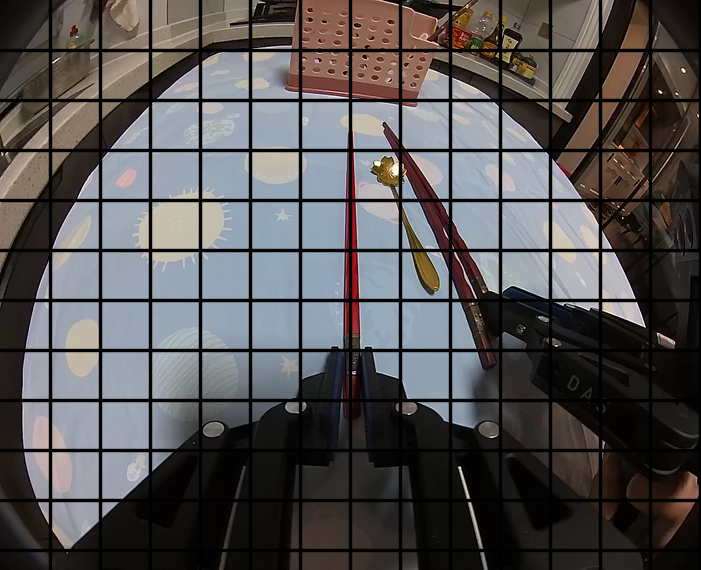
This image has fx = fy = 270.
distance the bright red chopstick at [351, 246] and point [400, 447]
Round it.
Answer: Roughly 5 inches.
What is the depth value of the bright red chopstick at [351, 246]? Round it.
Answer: Close to 6 inches.
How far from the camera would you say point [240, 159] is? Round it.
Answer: Around 7 inches.
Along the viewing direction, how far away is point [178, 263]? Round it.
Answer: The depth is 5 inches.
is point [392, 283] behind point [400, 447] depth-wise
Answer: Yes
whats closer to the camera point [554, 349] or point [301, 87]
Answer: That's point [554, 349].
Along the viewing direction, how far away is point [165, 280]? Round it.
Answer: It's 5 inches away.
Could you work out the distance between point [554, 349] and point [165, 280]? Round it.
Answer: 7 inches or so.
